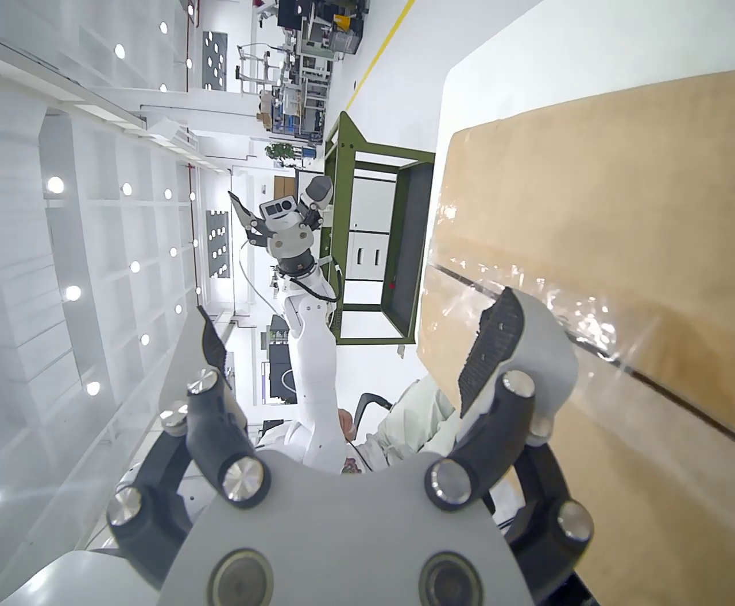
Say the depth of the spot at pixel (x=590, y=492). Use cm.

About 12.2 centimetres.

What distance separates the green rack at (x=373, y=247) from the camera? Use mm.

1924 millimetres from the camera.

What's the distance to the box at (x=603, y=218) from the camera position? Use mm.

It's 121 millimetres away.

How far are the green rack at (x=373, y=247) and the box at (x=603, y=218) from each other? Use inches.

Close to 71.8 inches.

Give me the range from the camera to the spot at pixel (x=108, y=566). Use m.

0.246 metres from the camera.

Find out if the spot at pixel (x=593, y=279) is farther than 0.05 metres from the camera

Yes

